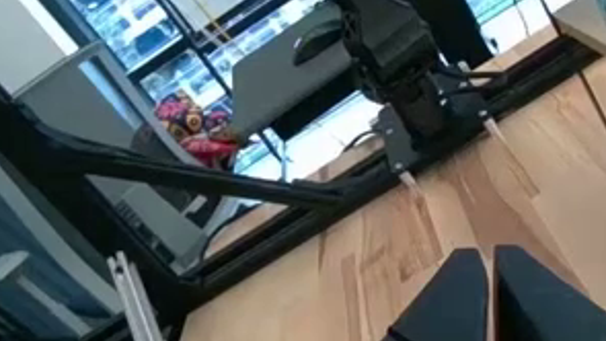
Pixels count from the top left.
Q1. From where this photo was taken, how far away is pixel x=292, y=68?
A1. 123.3 cm

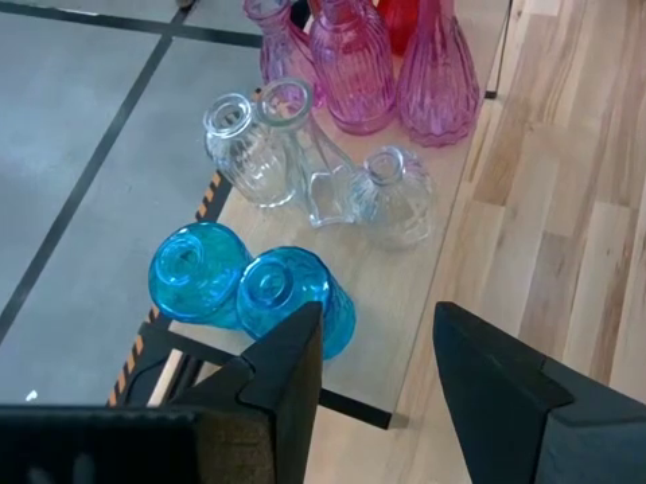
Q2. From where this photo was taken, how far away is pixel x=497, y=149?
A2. 51.3 cm

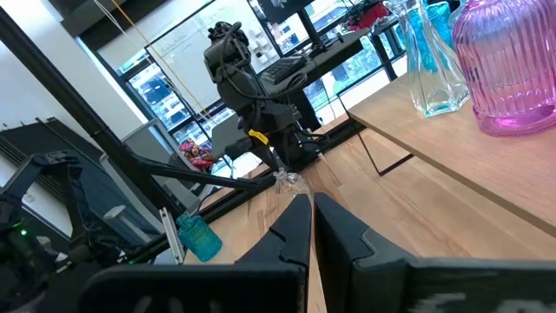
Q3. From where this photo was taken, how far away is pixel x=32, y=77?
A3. 289.6 cm

